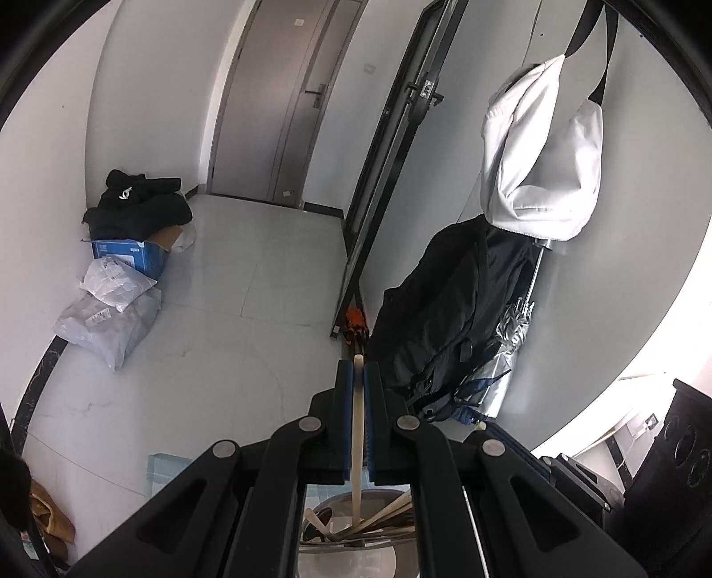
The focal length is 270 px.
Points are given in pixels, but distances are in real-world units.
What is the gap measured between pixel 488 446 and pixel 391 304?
21.77 inches

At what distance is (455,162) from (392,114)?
123.8 cm

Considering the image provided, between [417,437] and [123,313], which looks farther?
[123,313]

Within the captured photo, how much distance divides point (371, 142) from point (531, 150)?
1755 mm

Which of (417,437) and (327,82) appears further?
(327,82)

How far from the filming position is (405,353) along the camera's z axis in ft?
1.429

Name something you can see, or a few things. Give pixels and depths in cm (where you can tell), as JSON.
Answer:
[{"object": "round grey utensil holder", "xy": [356, 540], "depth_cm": 15.3}, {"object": "pale wooden chopstick", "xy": [357, 440]}, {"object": "grey hallway door", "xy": [285, 102], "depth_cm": 161.5}]

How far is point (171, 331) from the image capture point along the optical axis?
86.7cm

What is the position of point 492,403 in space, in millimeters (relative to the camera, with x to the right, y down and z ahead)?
(215, 155, 372)

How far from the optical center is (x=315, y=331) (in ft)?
3.706

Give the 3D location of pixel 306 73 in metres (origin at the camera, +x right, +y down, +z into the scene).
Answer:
(-0.363, -1.717, 1.476)

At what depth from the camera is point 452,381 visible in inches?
16.88

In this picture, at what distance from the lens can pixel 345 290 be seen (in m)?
1.050

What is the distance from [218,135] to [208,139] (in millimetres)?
89

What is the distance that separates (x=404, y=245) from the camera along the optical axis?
0.923 m

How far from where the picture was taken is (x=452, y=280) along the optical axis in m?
0.379

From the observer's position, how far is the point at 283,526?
43mm

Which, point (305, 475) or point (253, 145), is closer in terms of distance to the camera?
point (305, 475)
